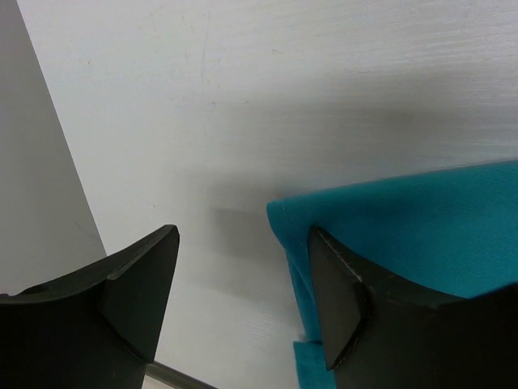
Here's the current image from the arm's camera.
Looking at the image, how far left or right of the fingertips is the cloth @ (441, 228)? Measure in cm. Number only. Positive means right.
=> 8.3
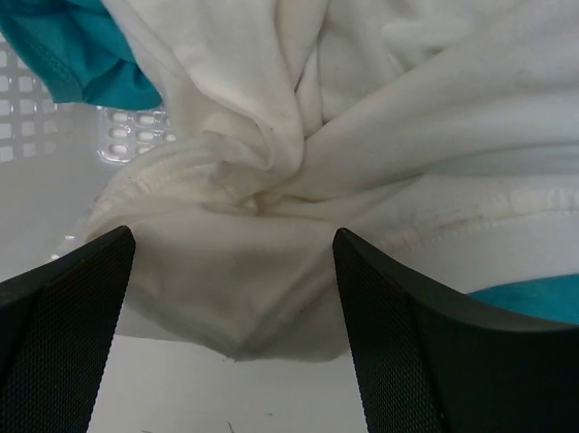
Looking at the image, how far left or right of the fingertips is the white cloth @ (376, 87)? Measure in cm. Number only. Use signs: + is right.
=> 5.2
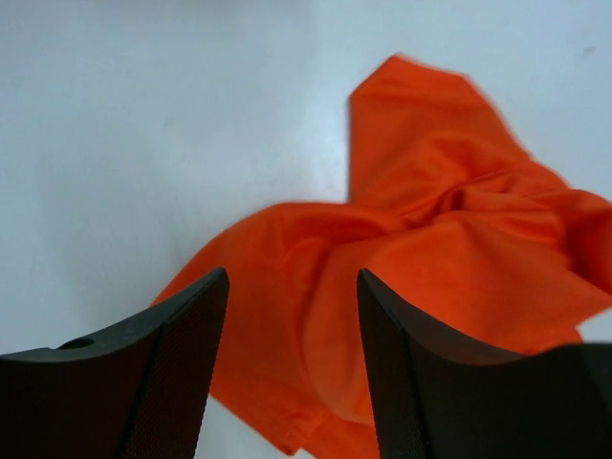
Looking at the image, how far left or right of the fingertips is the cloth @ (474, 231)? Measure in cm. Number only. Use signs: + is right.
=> 11.5
